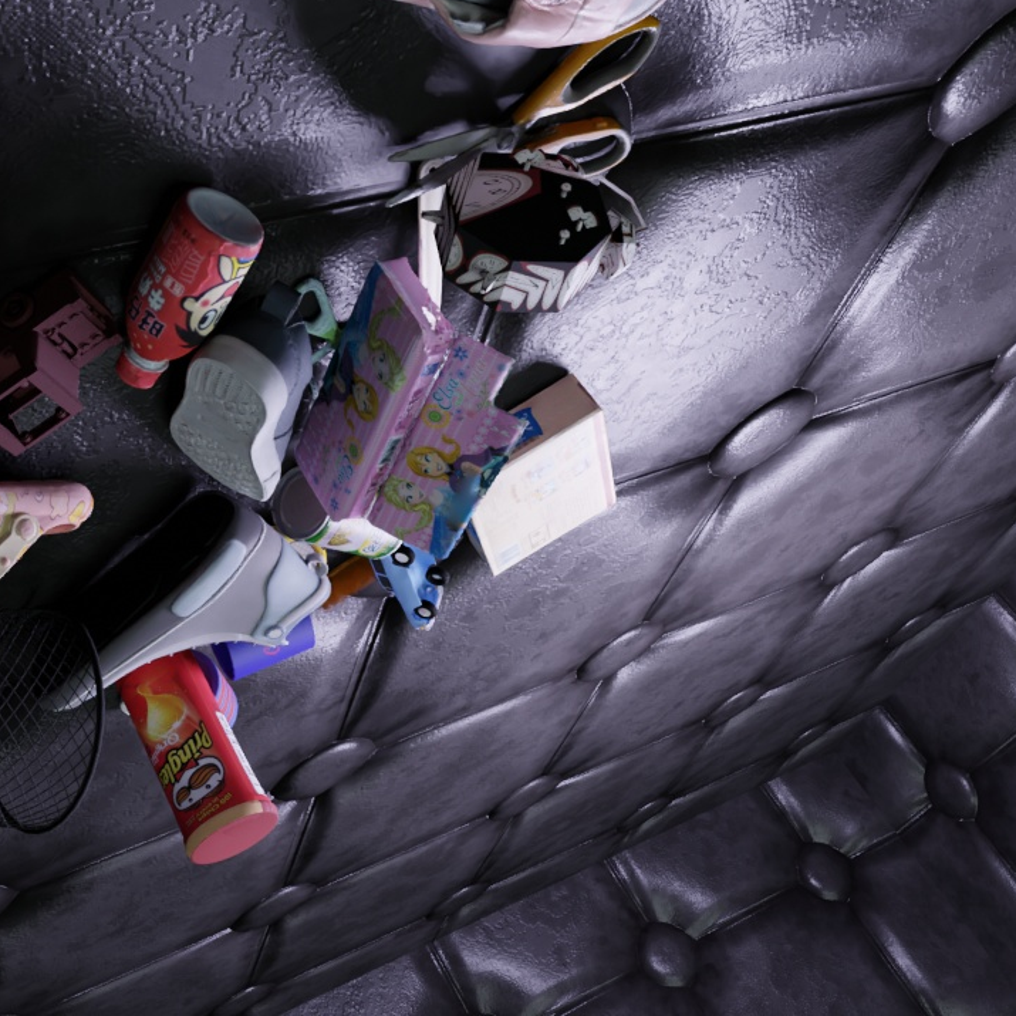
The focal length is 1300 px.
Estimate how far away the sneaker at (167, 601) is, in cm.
111.6
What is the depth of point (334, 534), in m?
1.119
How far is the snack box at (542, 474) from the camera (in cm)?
129.0
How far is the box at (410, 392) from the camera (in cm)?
98.8
